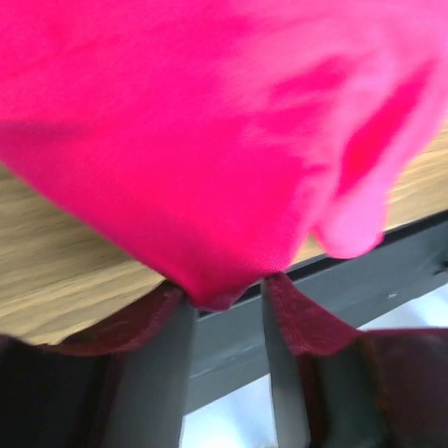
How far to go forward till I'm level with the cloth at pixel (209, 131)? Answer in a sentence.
Measured along the approach axis, the fingertips are short of the cloth at pixel (209, 131) by 22mm.
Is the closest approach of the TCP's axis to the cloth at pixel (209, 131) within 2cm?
No
